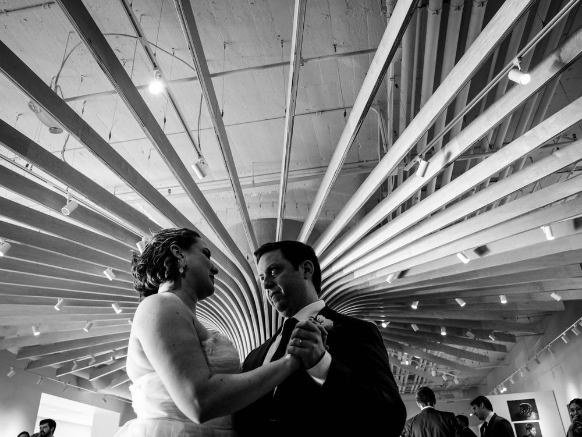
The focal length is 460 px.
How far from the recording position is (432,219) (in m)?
6.25

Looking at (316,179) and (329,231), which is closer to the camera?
(329,231)

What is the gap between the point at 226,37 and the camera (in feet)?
21.3

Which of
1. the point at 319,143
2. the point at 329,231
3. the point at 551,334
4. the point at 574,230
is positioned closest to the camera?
the point at 574,230

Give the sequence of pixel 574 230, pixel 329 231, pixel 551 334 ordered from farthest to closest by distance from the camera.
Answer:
1. pixel 551 334
2. pixel 329 231
3. pixel 574 230

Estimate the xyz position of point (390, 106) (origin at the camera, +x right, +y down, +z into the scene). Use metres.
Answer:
(1.40, -1.56, 6.45)

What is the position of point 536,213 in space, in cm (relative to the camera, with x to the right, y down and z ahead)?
(309, -7, 581)

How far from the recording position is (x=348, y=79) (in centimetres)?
722

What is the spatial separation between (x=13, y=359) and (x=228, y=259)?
31.6ft

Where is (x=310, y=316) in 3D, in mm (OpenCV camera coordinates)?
(94, 469, 2215)

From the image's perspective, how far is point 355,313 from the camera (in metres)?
10.7

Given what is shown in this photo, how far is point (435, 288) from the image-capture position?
352 inches

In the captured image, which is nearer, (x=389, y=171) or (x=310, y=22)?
(x=389, y=171)

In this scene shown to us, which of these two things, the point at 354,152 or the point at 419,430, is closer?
the point at 419,430

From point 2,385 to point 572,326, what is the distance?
15.0 metres

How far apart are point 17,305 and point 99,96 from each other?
15.4 feet

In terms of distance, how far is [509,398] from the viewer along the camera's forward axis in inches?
528

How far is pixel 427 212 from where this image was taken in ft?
19.0

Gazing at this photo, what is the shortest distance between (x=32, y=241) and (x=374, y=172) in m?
4.49

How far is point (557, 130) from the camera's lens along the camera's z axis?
4062 mm

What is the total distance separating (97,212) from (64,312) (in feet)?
13.2

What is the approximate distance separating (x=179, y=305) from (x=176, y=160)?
12.4ft

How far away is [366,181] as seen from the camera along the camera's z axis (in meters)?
6.00
